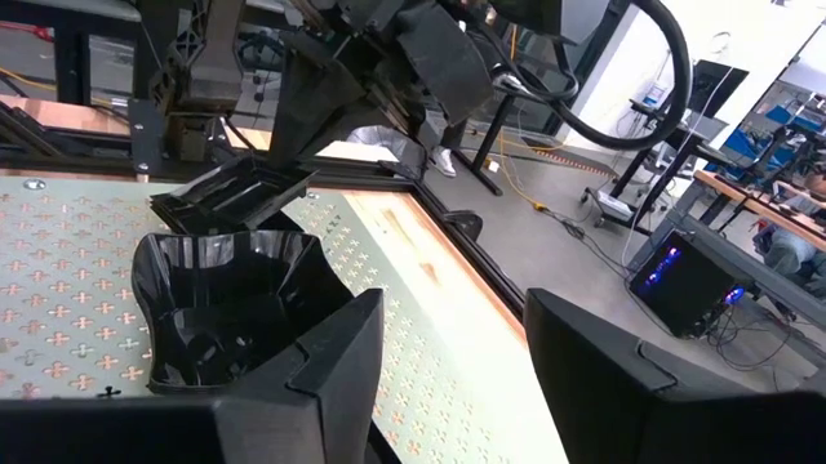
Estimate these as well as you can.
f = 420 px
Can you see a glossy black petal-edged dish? Yes.
